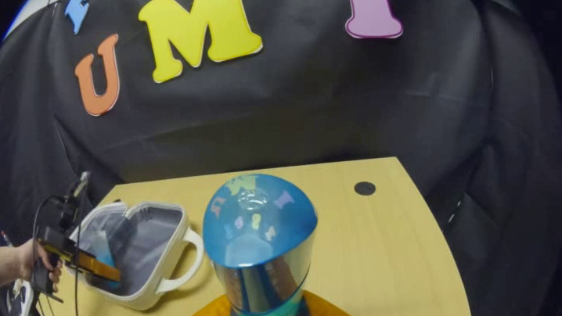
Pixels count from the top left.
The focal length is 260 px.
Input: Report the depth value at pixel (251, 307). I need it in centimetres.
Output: 7.5 cm
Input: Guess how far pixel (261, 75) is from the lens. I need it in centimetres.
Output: 68.8 cm
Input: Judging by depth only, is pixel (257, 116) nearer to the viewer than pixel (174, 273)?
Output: no
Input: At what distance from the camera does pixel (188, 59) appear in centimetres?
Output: 68.8 cm
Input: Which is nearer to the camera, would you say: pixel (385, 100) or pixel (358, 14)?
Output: pixel (358, 14)
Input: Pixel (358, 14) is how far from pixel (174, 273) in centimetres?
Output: 83.9 cm
